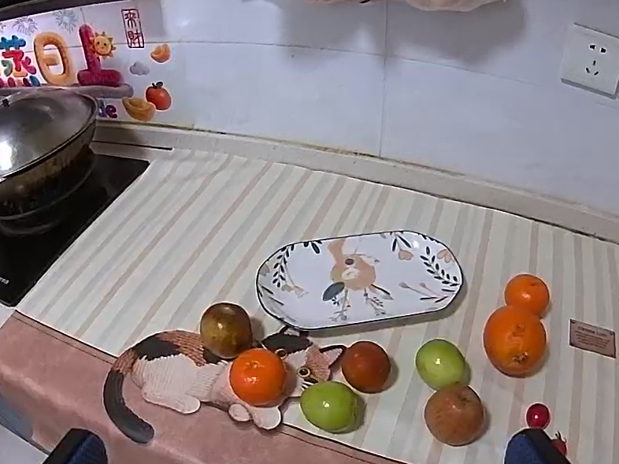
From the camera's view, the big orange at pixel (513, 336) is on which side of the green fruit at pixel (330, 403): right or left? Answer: right
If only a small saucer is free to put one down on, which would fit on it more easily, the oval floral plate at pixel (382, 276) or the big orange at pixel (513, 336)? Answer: the big orange
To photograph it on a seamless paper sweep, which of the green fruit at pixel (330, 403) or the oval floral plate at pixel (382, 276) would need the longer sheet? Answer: the oval floral plate
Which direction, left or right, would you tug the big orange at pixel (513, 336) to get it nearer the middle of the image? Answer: left
